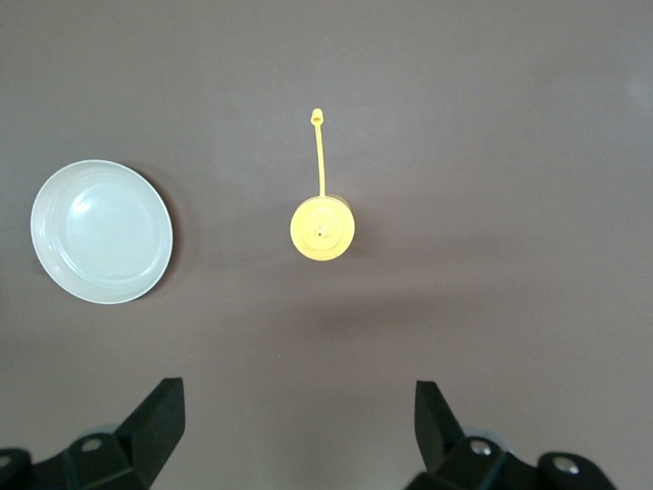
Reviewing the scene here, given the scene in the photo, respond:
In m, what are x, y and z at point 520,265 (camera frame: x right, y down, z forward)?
(0.265, 0.027, 0.543)

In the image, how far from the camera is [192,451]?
1.999ft

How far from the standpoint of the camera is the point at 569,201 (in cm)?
52.6

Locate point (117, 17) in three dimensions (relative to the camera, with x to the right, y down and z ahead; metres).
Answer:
(-0.277, -0.300, 0.513)

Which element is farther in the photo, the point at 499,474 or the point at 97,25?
the point at 97,25

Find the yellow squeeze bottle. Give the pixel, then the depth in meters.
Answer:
(321, 228), 0.376 meters

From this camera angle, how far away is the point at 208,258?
1.830 feet

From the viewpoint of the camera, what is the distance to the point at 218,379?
58.7 centimetres

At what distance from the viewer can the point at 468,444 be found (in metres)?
0.11

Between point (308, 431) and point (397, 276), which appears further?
point (308, 431)

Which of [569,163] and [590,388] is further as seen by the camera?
[590,388]

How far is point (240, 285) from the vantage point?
562 mm

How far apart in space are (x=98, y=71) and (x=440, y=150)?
0.47m

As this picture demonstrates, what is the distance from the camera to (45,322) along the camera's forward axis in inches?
23.00

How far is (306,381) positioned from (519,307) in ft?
1.06

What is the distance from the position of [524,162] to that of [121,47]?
0.56 meters

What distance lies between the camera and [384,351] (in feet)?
1.87

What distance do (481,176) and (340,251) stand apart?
25.9cm
